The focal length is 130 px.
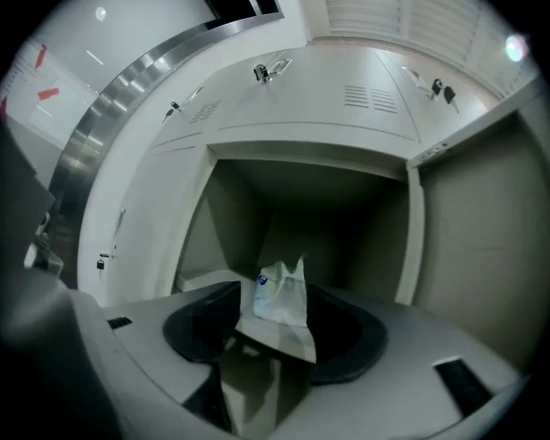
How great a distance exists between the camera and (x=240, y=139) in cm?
15.1

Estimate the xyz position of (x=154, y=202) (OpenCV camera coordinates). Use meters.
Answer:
(-0.199, -0.028, 0.180)

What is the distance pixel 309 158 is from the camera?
0.135m

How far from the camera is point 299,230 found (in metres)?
0.504

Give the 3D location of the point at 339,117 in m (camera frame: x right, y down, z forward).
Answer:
(0.071, -0.114, 0.119)

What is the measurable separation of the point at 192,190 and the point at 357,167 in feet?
0.672

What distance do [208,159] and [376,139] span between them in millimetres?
211

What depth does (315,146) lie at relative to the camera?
4.83 inches

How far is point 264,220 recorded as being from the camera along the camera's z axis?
1.591 feet

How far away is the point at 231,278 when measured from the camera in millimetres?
296

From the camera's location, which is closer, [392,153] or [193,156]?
[392,153]

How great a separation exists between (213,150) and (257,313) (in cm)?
24.0

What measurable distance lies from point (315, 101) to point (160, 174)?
0.276m

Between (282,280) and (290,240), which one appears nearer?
(282,280)

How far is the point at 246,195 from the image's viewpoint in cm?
33.8

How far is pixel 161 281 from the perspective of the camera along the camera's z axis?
144mm

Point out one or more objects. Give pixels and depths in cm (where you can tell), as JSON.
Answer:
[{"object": "white plastic bag", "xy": [281, 291], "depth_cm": 17.7}, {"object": "open locker", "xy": [306, 198]}]

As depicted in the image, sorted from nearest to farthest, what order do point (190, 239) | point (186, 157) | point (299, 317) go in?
1. point (299, 317)
2. point (186, 157)
3. point (190, 239)
